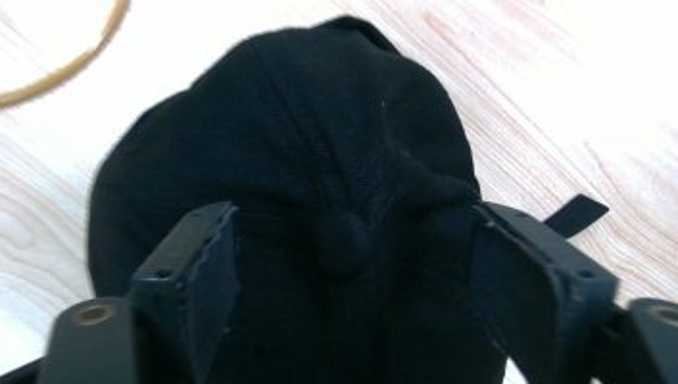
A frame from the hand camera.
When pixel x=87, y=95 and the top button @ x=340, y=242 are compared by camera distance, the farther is pixel x=87, y=95.
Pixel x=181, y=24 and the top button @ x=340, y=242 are 18 centimeters apart.
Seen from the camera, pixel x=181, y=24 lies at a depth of 22 centimeters.
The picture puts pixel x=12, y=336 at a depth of 18 centimeters.
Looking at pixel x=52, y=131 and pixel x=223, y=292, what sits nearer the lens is pixel x=223, y=292.
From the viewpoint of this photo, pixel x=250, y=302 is 10 centimeters away.
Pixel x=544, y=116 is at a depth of 24 centimeters.
